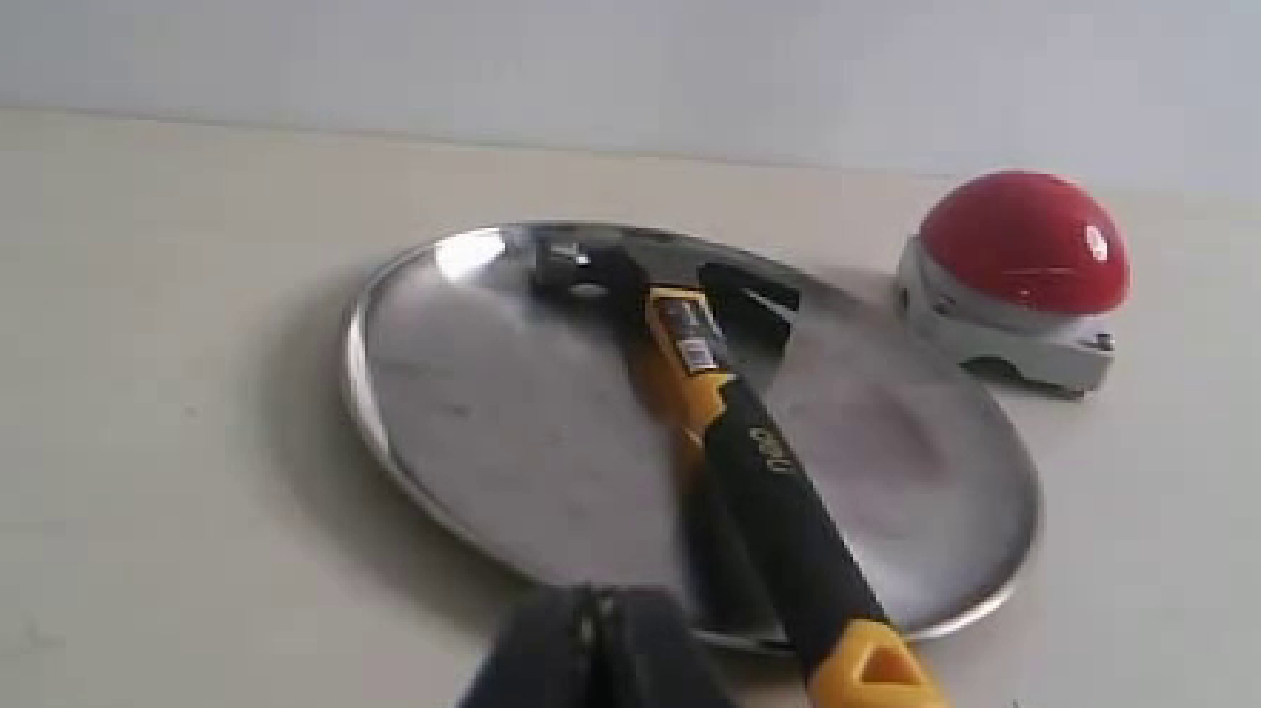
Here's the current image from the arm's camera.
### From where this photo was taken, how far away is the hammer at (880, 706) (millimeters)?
Around 348mm

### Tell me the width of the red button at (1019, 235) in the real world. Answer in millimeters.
Around 83mm

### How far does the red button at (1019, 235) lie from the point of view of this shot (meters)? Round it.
Around 0.60m

